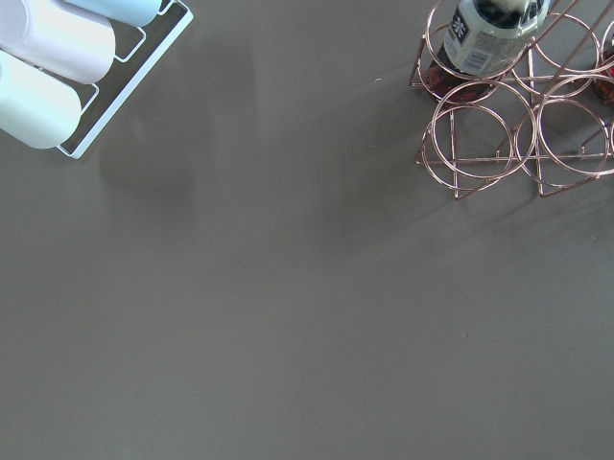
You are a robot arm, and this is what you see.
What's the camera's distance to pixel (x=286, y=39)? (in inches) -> 20.6 inches
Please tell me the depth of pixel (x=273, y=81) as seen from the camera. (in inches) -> 20.5 inches
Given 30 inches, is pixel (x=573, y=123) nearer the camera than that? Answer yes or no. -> yes
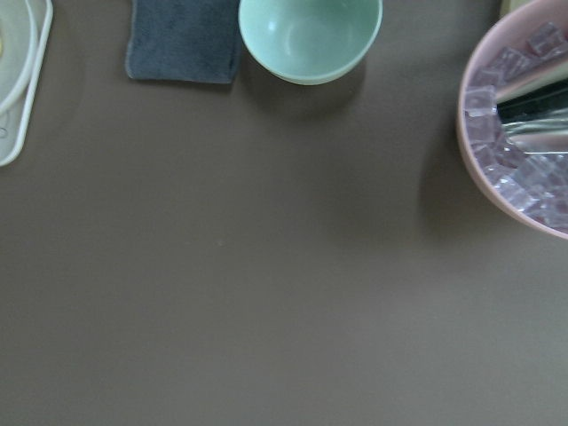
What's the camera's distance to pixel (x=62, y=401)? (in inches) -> 16.9 inches
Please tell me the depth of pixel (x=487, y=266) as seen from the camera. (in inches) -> 15.4 inches
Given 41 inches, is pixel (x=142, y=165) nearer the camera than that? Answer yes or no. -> yes
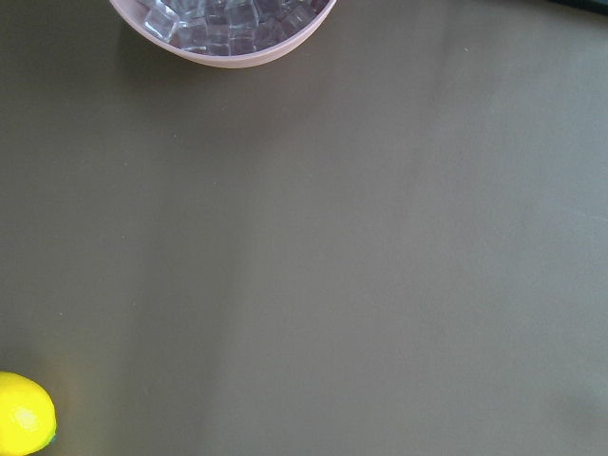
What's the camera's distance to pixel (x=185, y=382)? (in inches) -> 16.5 inches
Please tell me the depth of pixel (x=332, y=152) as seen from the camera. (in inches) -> 16.3 inches
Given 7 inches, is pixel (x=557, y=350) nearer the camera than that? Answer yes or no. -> no
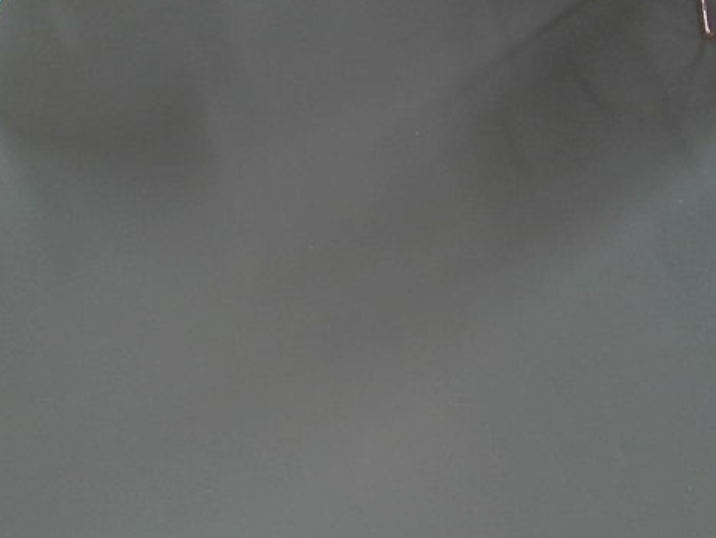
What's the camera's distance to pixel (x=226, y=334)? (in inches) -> 15.6 inches
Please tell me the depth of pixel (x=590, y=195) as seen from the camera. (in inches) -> 15.6 inches
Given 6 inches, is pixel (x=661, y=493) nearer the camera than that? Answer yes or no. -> no
